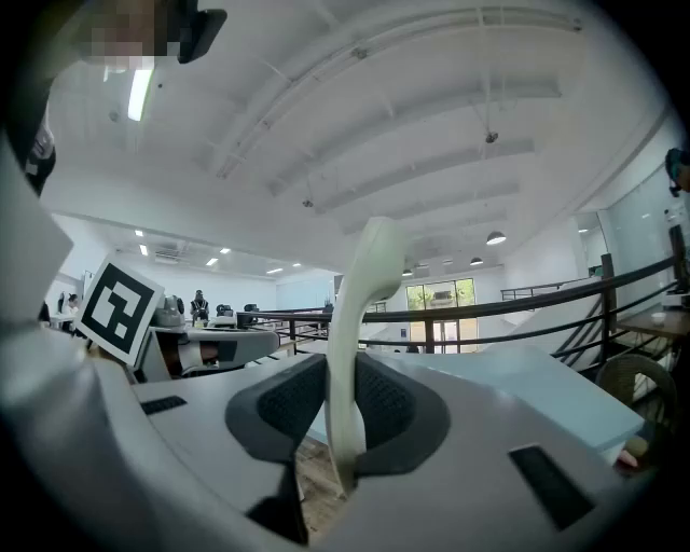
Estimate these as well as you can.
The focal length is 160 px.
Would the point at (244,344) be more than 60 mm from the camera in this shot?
yep
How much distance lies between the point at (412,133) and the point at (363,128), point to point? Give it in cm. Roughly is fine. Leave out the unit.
93
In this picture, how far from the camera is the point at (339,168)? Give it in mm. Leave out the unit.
3208
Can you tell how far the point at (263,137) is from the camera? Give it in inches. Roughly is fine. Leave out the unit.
76
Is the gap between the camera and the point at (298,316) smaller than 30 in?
nope
